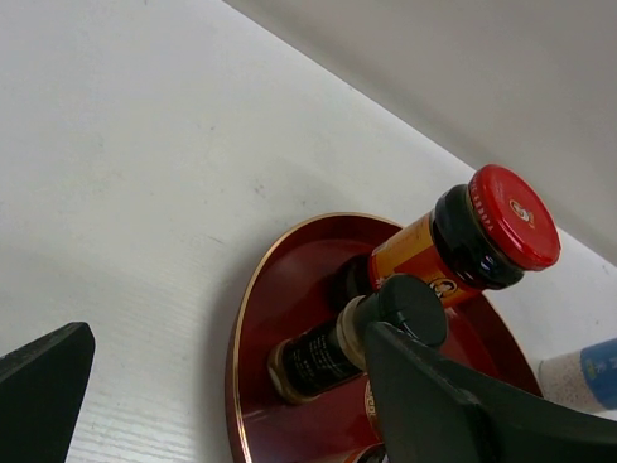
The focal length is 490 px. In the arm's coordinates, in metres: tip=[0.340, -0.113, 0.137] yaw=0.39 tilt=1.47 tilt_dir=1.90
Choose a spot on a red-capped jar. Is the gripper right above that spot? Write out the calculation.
Red-capped jar: pixel (487, 231)
Where the gripper would land: (96, 430)
Gap right in the picture ≈ 0.148 m
Gap up in the picture ≈ 0.093 m
Picture right, in the arm's axes = (cos(yaw), sin(yaw)) = (cos(0.39), sin(0.39)) = (0.925, 0.380)
Picture up, in the arm's axes = (-sin(yaw), cos(yaw)) = (-0.380, 0.925)
Move = gap right × picture right + gap up × picture up = 0.148 × (0.925, 0.380) + 0.093 × (-0.380, 0.925) = (0.102, 0.142) m
Goal = tip + move = (0.340, -0.113) + (0.102, 0.142) = (0.442, 0.029) m
Length of the move = √(0.102² + 0.142²) = 0.175 m
Lined up (within 0.02 m)? 0.175 ≥ 0.02, so no
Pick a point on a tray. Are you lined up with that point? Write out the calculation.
Tray: pixel (274, 435)
Where the gripper would land: (96, 430)
Gap right in the picture ≈ 0.101 m
Gap up in the picture ≈ 0.011 m
Picture right, in the arm's axes = (cos(yaw), sin(yaw)) = (cos(0.39), sin(0.39)) = (0.925, 0.380)
Picture up, in the arm's axes = (-sin(yaw), cos(yaw)) = (-0.380, 0.925)
Move = gap right × picture right + gap up × picture up = 0.101 × (0.925, 0.380) + 0.011 × (-0.380, 0.925) = (0.089, 0.049) m
Goal = tip + move = (0.340, -0.113) + (0.089, 0.049) = (0.429, -0.064) m
Length of the move = √(0.089² + 0.049²) = 0.102 m
Lined up (within 0.02 m)? 0.102 ≥ 0.02, so no
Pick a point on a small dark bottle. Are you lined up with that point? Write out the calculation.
Small dark bottle: pixel (314, 361)
Where the gripper would land: (96, 430)
Gap right in the picture ≈ 0.099 m
Gap up in the picture ≈ 0.041 m
Picture right, in the arm's axes = (cos(yaw), sin(yaw)) = (cos(0.39), sin(0.39)) = (0.925, 0.380)
Picture up, in the arm's axes = (-sin(yaw), cos(yaw)) = (-0.380, 0.925)
Move = gap right × picture right + gap up × picture up = 0.099 × (0.925, 0.380) + 0.041 × (-0.380, 0.925) = (0.076, 0.076) m
Goal = tip + move = (0.340, -0.113) + (0.076, 0.076) = (0.416, -0.037) m
Length of the move = √(0.076² + 0.076²) = 0.107 m
Lined up (within 0.02 m)? 0.107 ≥ 0.02, so no
